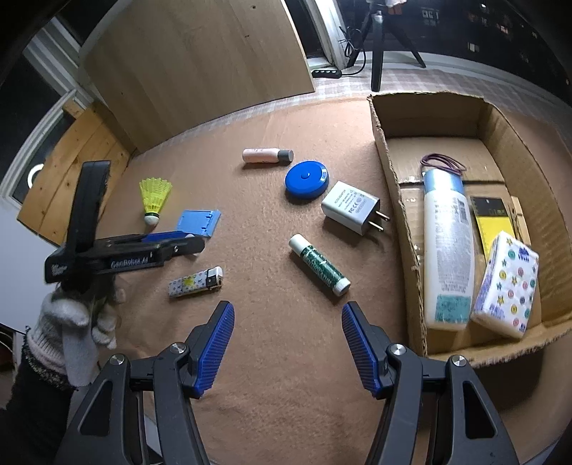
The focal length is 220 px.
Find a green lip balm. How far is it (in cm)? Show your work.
Position in the image: (320, 264)
Edge pixels: (291, 236), (346, 292)
Size in pixels = sqrt((346 - 291)^2 + (292 - 236)^2) = 78 px
True size ≈ 7.2 cm
Distance from the camera = focal length * true size / size in pixels = 220 * 7.2 / 78 = 20.3 cm
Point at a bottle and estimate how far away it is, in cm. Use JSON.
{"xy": [447, 243], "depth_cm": 13.4}
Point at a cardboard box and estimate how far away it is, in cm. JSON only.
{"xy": [393, 179], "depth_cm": 14.9}
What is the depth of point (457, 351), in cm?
12.2
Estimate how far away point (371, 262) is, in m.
0.187
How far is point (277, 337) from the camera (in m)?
0.190
